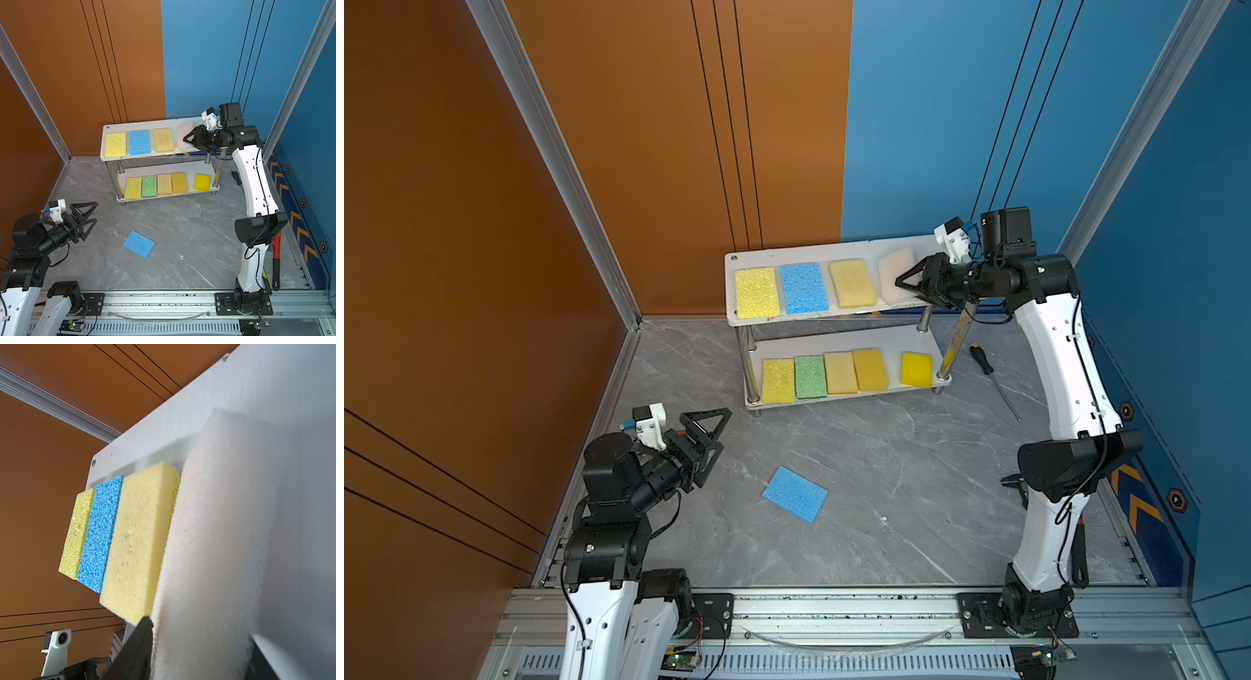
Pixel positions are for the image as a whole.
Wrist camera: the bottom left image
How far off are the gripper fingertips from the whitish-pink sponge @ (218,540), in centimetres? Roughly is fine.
About 5 centimetres from the whitish-pink sponge @ (218,540).
